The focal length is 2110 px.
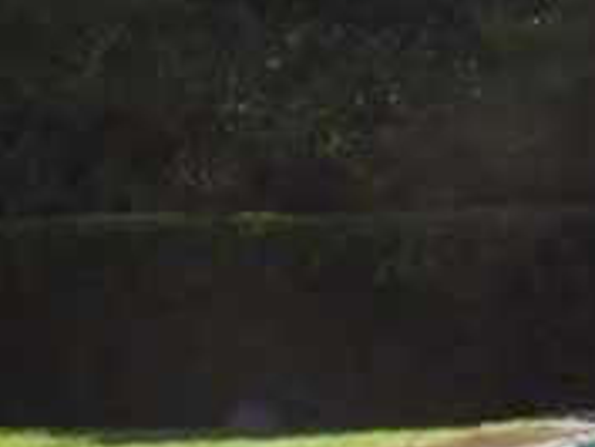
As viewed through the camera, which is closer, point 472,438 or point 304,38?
point 472,438

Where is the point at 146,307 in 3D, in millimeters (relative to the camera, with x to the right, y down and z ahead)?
(-1118, 623, 15689)

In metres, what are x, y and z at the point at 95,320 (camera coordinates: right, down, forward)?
(-1.50, 0.73, 15.82)

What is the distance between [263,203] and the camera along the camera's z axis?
1930 cm

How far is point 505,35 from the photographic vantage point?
1892cm

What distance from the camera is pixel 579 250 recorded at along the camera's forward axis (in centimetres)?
1450

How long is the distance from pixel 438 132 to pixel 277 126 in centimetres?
156

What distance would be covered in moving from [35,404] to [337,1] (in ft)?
56.8

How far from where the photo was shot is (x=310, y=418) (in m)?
15.4

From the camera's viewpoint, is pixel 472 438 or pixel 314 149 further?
pixel 314 149

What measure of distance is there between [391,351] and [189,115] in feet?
20.4

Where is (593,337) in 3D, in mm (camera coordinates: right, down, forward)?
(2045, 790, 14540)

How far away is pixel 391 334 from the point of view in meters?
15.2

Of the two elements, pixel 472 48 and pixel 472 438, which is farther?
pixel 472 48

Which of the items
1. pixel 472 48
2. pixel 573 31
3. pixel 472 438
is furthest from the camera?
pixel 472 48

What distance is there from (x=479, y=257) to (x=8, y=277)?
11.9 feet

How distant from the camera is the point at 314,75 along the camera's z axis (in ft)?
72.7

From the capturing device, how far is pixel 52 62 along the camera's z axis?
21483 millimetres

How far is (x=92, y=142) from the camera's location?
20.6 meters

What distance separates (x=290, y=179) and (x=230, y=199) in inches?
22.9

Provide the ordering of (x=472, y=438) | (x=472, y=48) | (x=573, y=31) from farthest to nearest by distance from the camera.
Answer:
(x=472, y=48) > (x=573, y=31) > (x=472, y=438)

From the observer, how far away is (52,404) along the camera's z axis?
52.2 feet

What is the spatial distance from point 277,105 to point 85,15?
2.65 metres
